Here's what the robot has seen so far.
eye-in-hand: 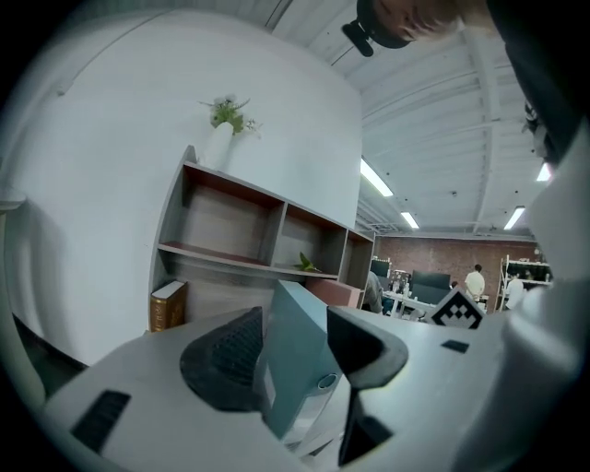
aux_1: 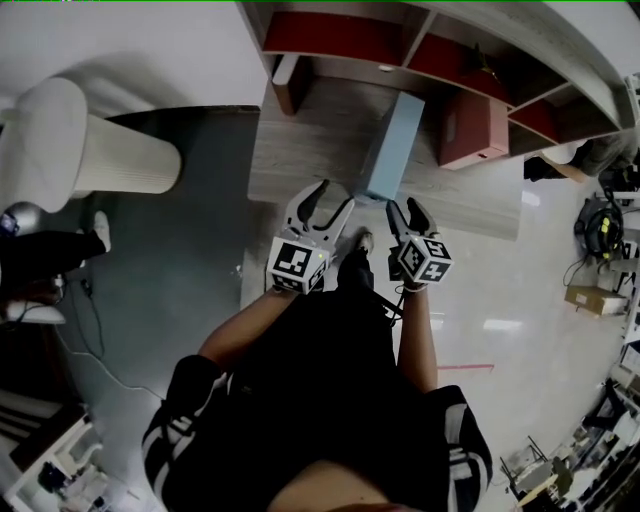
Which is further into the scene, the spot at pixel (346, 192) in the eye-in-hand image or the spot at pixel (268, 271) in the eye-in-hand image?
the spot at pixel (346, 192) in the eye-in-hand image
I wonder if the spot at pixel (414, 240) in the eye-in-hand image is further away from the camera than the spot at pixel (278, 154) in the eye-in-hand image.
yes
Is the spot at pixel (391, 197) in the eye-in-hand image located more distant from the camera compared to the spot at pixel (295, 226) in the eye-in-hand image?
yes
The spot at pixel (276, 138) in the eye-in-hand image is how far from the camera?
around 53.7 centimeters
